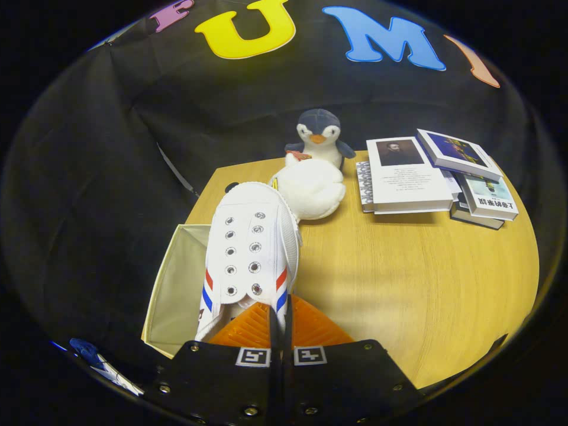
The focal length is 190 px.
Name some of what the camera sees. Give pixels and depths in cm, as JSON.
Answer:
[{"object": "open beige storage box", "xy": [175, 284], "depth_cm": 29.0}, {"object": "white plush toy", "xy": [310, 186], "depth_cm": 39.8}, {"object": "penguin plush", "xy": [318, 137], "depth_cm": 41.4}, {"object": "wooden table", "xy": [418, 284], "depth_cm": 28.4}, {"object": "white canvas shoe", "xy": [252, 248], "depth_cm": 14.3}]

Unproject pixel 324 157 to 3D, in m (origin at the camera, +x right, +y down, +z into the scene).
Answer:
(0.102, -0.160, 0.465)

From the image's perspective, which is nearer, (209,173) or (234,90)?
(234,90)

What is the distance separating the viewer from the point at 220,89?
543mm

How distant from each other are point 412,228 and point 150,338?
0.577m

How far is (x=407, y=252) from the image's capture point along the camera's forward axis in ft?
1.107

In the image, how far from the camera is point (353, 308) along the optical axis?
0.302 meters

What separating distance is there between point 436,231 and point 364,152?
388 mm

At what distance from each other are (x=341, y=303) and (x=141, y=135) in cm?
107.4

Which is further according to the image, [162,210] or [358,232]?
[162,210]

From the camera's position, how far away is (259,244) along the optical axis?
0.144 metres

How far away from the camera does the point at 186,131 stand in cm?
71.8

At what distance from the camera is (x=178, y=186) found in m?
0.939

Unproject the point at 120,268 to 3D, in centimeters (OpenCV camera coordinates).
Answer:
(-75.8, 28.8, 62.7)

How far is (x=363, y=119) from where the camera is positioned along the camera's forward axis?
21.72 inches

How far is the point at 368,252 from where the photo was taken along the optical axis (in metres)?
0.372

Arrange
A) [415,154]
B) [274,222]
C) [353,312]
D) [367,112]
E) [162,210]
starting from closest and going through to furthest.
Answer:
[274,222]
[353,312]
[415,154]
[367,112]
[162,210]

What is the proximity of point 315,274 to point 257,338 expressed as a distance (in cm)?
31.2
